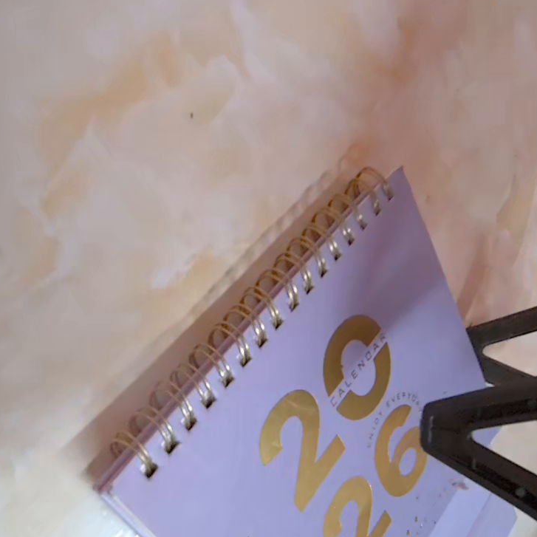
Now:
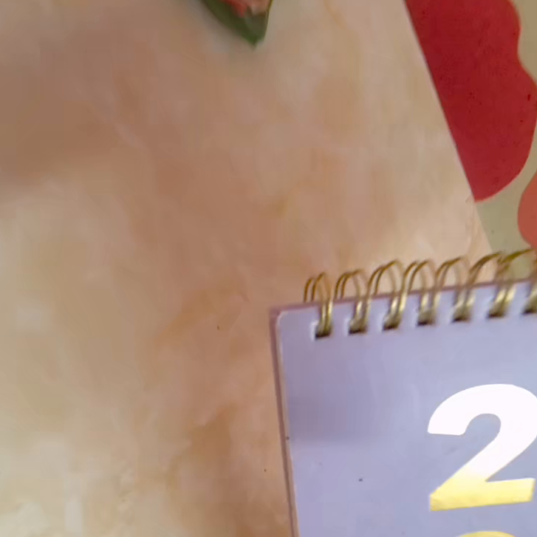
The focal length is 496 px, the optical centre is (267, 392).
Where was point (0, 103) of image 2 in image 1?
out of view
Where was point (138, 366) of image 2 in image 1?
[35, 168]
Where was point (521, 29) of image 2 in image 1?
out of view
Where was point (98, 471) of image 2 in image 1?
out of view
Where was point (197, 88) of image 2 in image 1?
out of view
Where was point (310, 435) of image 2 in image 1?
moved
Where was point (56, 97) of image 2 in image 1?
out of view
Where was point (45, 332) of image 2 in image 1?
out of view
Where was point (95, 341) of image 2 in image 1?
out of view
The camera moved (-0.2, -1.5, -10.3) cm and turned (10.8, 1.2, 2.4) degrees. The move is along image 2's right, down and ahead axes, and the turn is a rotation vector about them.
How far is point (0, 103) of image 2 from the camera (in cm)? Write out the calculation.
Match in image 1: out of view, so can't triangulate
Depth ≈ 20.1 cm
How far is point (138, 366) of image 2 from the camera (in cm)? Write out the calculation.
Match in image 1: (35, 168)
Lens distortion: small, but non-square pixels can throw off triangulation
Depth ≈ 23.4 cm
